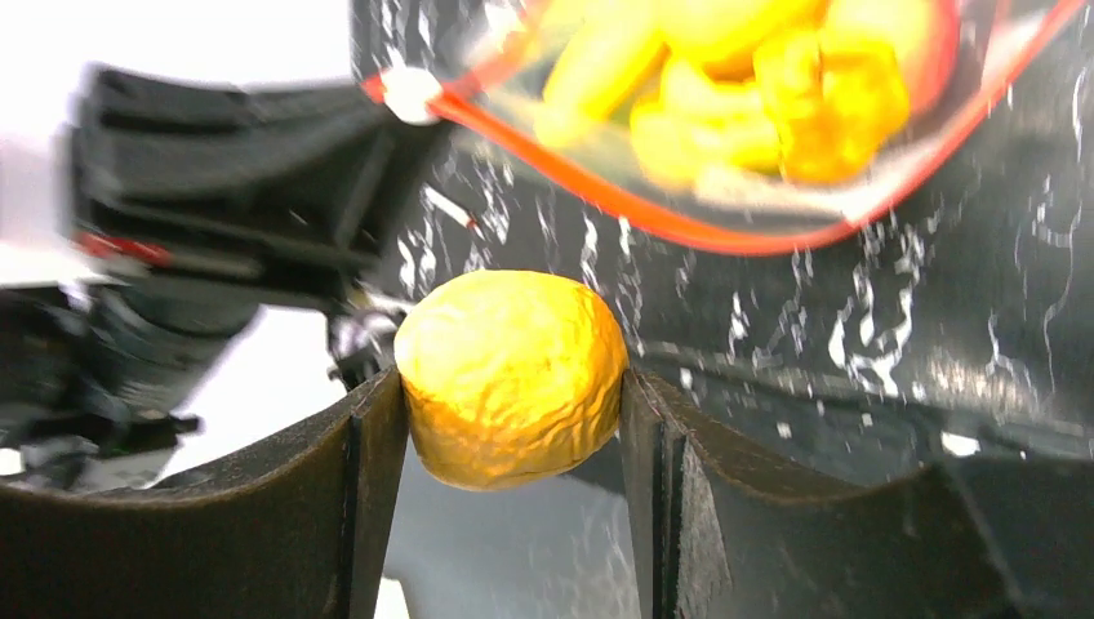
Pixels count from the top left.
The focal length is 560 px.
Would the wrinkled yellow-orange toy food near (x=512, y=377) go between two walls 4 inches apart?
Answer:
yes
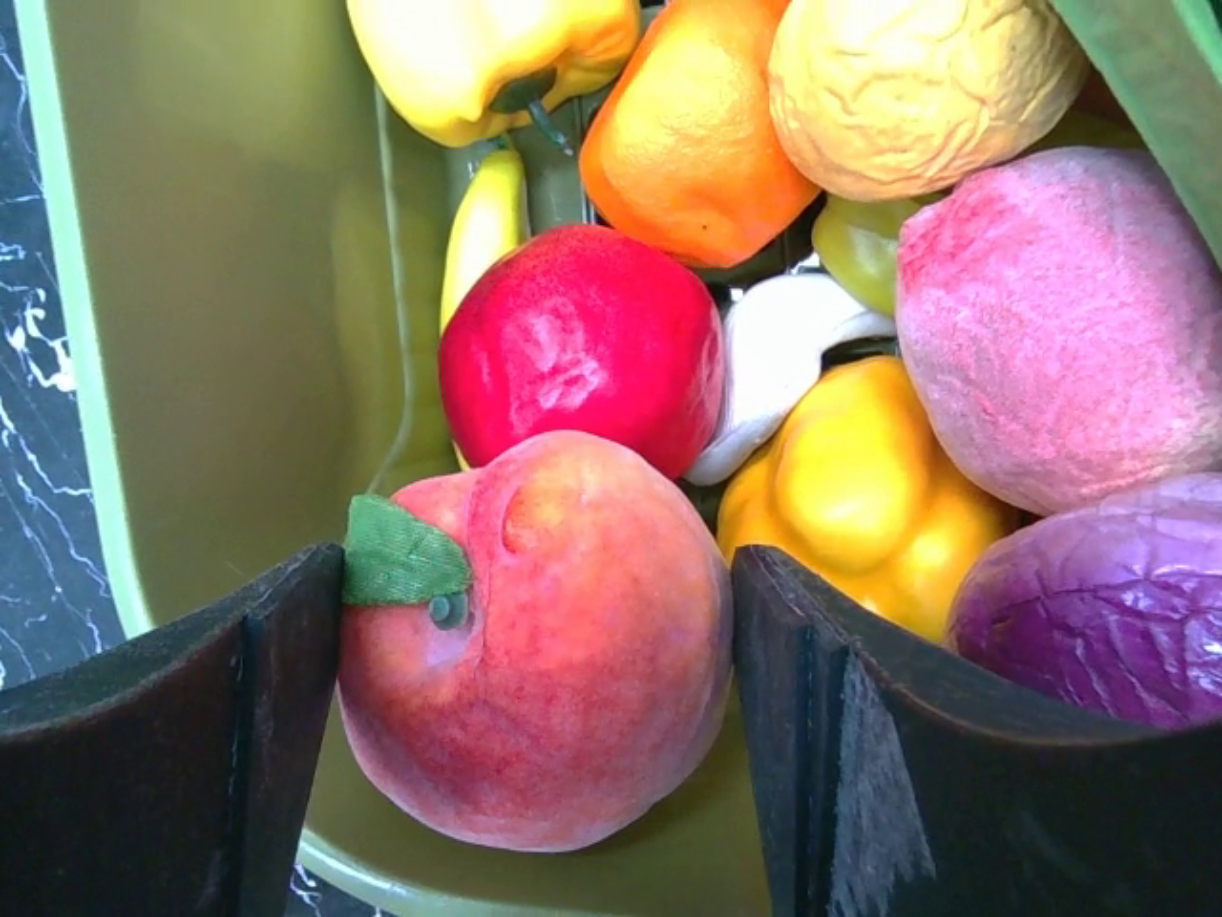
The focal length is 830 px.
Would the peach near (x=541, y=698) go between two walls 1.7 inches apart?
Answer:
no
